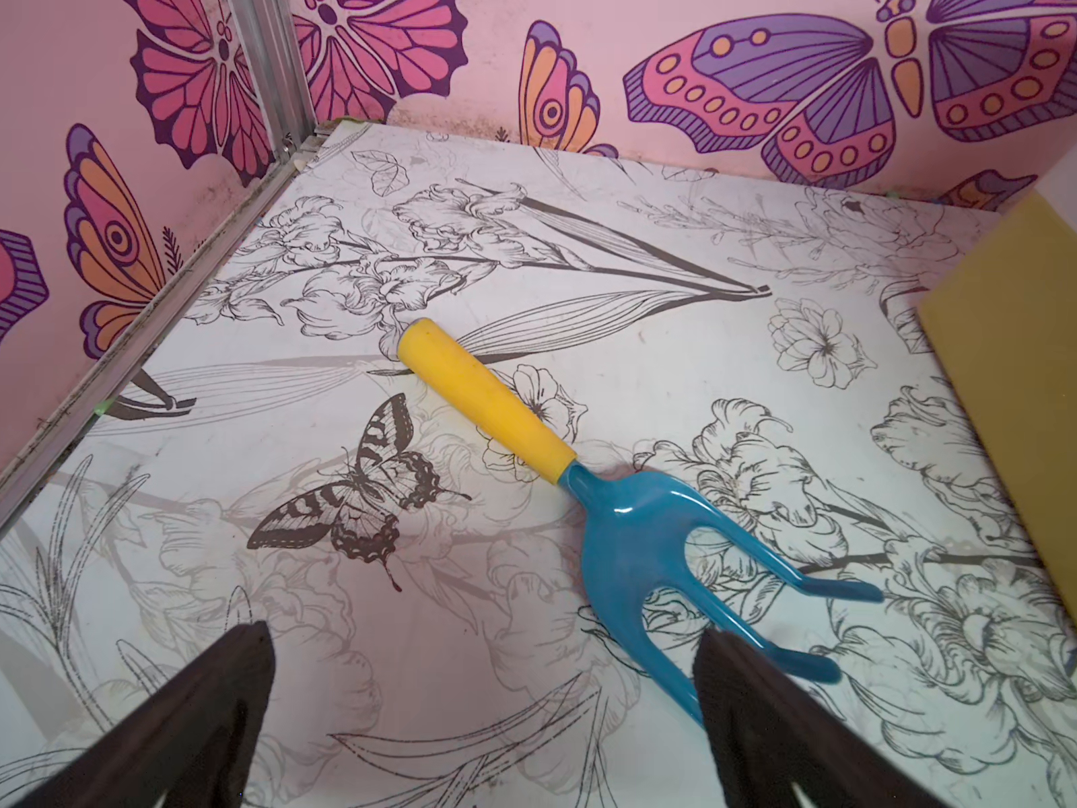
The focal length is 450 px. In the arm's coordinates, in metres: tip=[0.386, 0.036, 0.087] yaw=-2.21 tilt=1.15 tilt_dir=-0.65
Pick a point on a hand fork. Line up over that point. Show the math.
Hand fork: pixel (559, 475)
Spot straight below the gripper: (480, 706)
Gap right in the picture ≈ 0.032 m
Gap up in the picture ≈ 0.076 m
Picture right, in the arm's axes = (cos(yaw), sin(yaw)) = (cos(-2.21), sin(-2.21)) = (-0.597, -0.803)
Picture up, in the arm's axes = (-sin(yaw), cos(yaw)) = (0.803, -0.597)
Move = gap right · picture right + gap up · picture up = 0.032 · (-0.597, -0.803) + 0.076 · (0.803, -0.597) = (0.042, -0.071) m
Target = tip + move = (0.386, 0.036) + (0.042, -0.071) = (0.428, -0.035) m
Length of the move = √(0.042² + (-0.071)²) = 0.082 m
Lined up already (within 0.02 m)? 0.082 ≥ 0.02, so no
